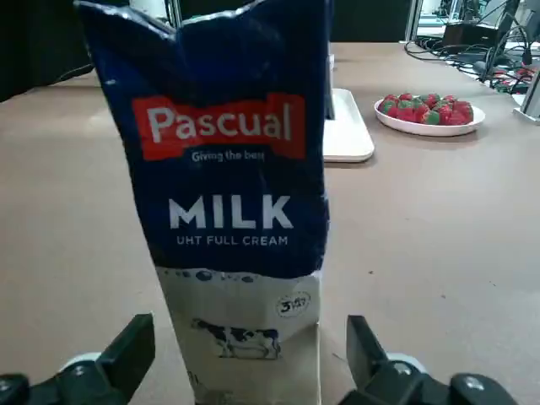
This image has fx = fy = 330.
Question: For the fingers to point straight at the milk carton near <240, 193>, how much horizontal and vertical travel is needed?
Answer: 0.0 in left; 2.5 in up.

Question: How far are you from the tray near <348, 135>? Measure from the fingertips.
Answer: About 16.8 in.

